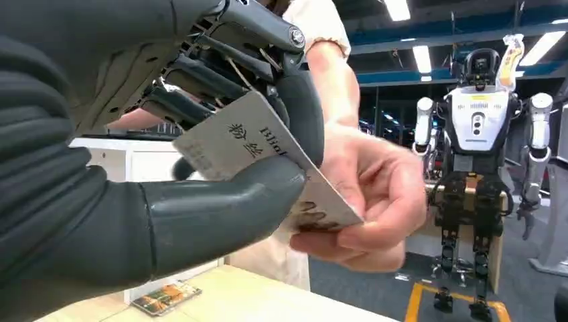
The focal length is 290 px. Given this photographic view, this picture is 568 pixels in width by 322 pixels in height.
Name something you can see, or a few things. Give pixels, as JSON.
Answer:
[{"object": "card", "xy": [245, 126]}]

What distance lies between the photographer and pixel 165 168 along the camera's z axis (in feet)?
1.509
